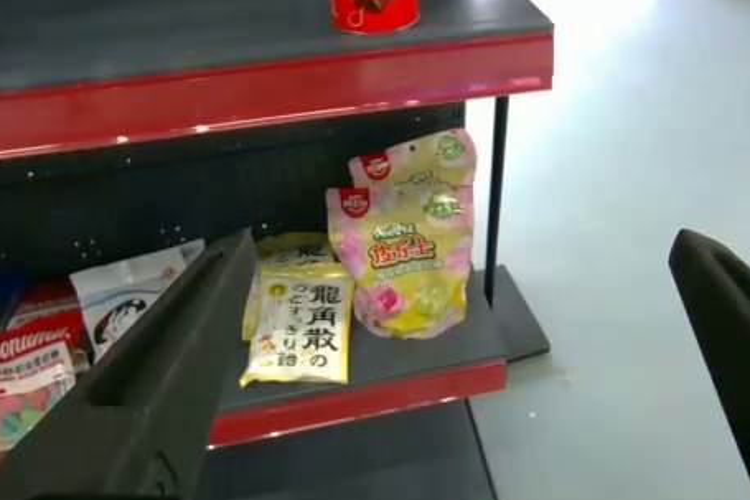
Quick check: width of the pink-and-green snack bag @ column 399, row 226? I'd estimate 6.0 inches.
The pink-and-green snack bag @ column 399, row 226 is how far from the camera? Somewhere near 24.6 inches.
